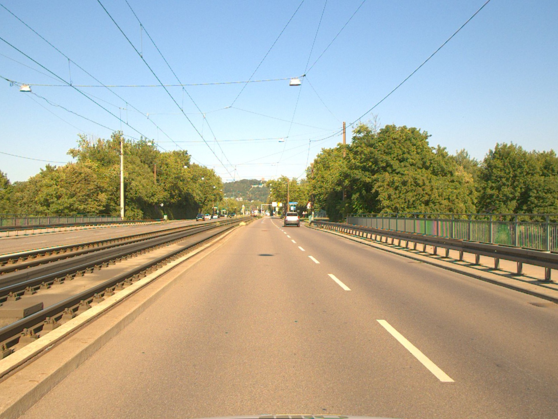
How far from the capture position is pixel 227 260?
57.1ft

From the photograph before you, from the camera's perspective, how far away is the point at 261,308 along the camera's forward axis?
352 inches

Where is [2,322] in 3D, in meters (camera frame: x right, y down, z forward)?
(-3.59, 1.40, 7.30)

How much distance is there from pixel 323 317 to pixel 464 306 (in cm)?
277

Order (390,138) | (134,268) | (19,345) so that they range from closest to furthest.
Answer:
1. (19,345)
2. (134,268)
3. (390,138)

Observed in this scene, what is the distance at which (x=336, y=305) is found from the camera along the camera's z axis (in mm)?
9322

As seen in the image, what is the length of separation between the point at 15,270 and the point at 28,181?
71.4 meters

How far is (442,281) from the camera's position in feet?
41.6

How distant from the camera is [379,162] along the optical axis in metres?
58.2

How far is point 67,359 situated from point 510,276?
10.7 m

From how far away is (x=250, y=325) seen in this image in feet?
25.3

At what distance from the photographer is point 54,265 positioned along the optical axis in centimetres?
1359

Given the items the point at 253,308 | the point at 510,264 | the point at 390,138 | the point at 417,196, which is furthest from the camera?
the point at 390,138

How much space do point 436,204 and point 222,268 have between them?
40.1 meters

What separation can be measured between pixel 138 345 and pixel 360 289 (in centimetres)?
574

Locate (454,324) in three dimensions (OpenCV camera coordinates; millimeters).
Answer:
(2452, 1530, 7903)

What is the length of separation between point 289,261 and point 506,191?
69924mm

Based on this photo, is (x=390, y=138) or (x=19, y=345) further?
(x=390, y=138)

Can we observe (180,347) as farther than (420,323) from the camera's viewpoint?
No

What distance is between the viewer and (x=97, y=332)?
21.3ft

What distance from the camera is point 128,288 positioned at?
9.94 meters

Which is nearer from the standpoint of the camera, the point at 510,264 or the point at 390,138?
the point at 510,264

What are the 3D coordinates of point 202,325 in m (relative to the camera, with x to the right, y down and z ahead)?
(-1.03, 1.50, 7.60)
